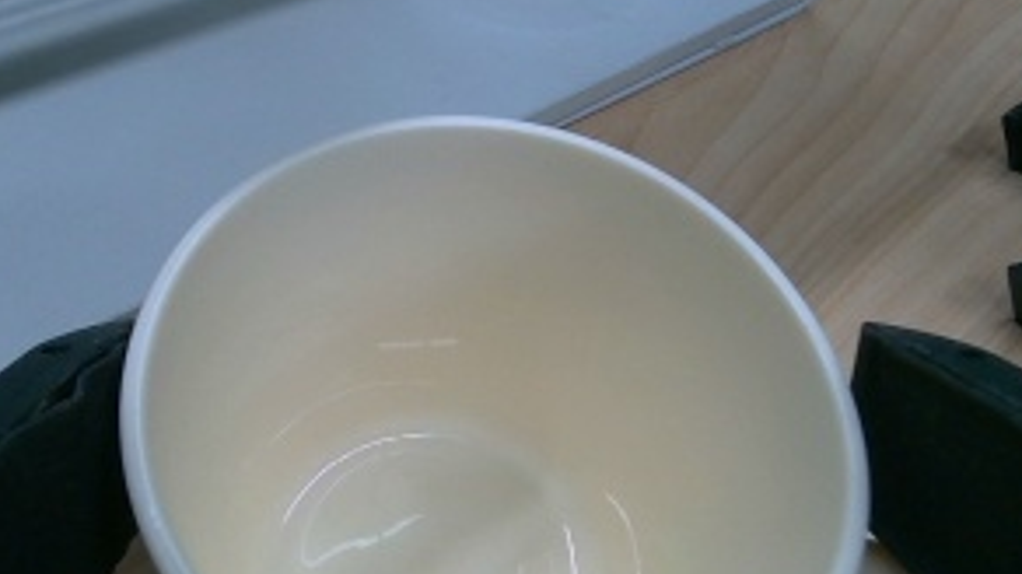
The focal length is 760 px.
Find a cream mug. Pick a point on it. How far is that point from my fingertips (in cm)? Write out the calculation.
Where the fingertips would meet: pixel (481, 358), depth ≈ 11.4 cm
Cream mug: pixel (495, 453), depth ≈ 14.6 cm
Ahead = object depth - fingertip depth = 14.6 - 11.4 = 3.2 cm
Right of the fingertips ≈ 0.5 cm
Down from the fingertips ≈ 2.0 cm
Total distance = √(ahead² + right² + down²) = √(3.2² + 0.5² + 2.0²) = 3.8 cm
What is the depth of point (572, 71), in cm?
23.4
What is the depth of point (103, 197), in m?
0.19
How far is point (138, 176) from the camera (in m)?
0.19
